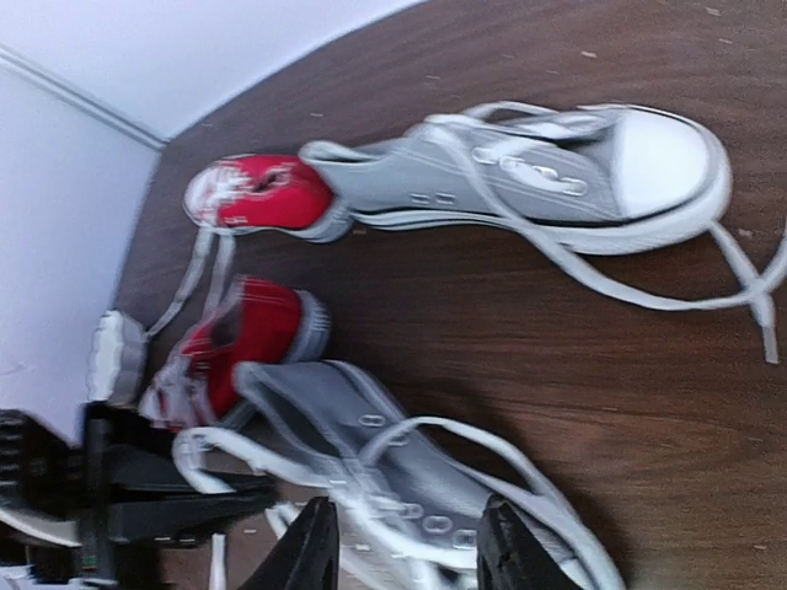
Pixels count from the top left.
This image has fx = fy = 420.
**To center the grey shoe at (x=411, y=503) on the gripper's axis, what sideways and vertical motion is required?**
right 0.1 in, then down 3.2 in

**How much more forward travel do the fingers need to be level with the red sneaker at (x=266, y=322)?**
7.2 in

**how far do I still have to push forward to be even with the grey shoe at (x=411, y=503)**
2.6 in

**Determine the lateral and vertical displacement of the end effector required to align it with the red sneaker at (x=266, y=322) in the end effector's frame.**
left 3.7 in, then down 1.7 in

